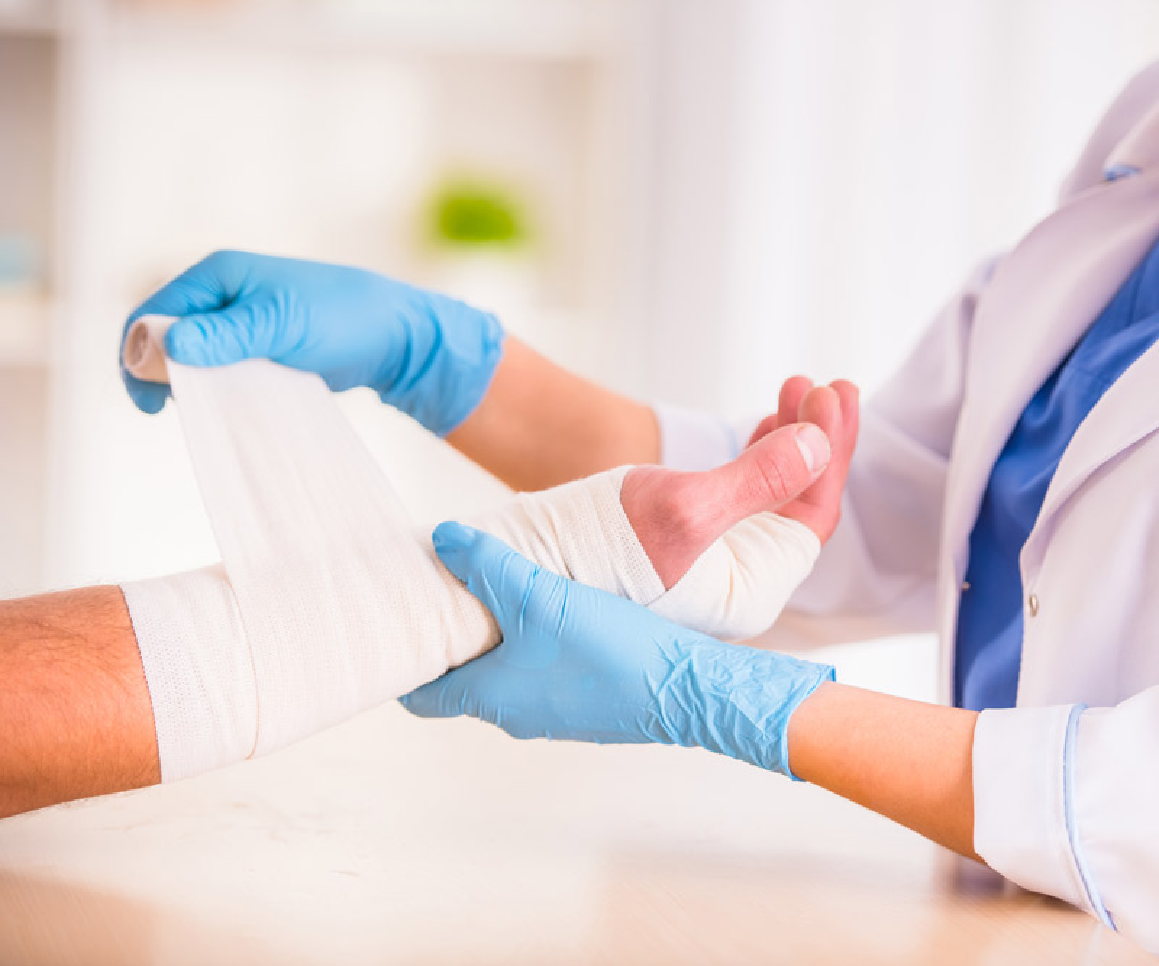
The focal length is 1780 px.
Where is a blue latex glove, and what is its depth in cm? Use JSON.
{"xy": [609, 668], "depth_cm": 83.3}
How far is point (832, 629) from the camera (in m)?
1.137
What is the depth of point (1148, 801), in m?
0.742
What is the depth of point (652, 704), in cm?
83.2
